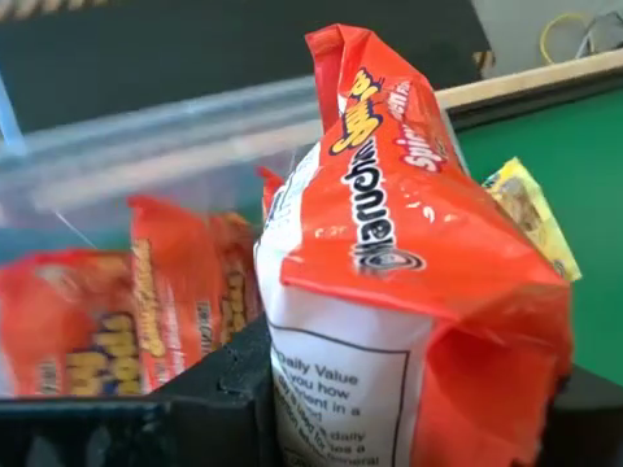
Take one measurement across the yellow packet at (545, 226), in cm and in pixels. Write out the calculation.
Physical size ≈ 11.1 cm
Endpoints: (499, 171), (577, 264)
Size in the image = √((577 - 499)² + (264 - 171)²) = 121 px
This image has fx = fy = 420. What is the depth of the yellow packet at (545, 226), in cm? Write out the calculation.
Depth = focal length · physical size / size in the image = 420 · 11.1 / 121 = 38.5 cm
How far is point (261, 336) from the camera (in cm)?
7.9
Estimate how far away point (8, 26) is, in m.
1.05
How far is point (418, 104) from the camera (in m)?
0.09
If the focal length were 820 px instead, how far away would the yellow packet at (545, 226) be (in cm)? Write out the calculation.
Depth = focal length · physical size / size in the image = 820 · 11.1 / 121 = 75.2 cm
